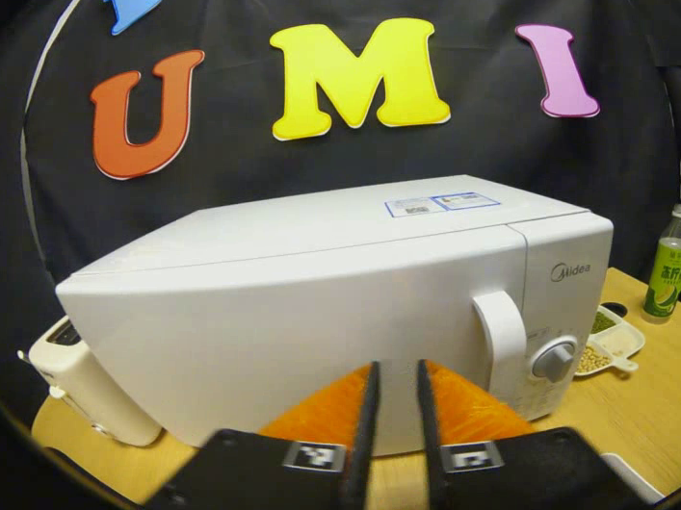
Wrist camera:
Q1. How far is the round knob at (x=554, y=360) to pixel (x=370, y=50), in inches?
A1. 25.2

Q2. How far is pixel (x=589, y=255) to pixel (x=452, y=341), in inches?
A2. 4.0

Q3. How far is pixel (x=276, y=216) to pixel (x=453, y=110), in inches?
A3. 18.9

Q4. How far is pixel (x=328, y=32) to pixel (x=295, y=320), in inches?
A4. 24.5

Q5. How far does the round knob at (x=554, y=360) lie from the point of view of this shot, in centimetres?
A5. 16.5

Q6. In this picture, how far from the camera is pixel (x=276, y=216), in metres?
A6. 0.257

